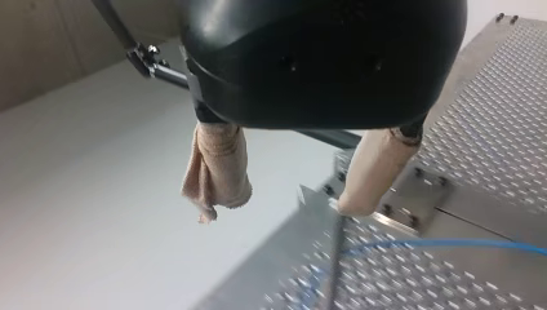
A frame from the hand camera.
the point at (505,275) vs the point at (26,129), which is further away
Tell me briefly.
I'd go with the point at (26,129).
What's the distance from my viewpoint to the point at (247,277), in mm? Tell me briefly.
I'd estimate 374 millimetres.
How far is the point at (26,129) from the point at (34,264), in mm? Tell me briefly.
Just about 878 millimetres.
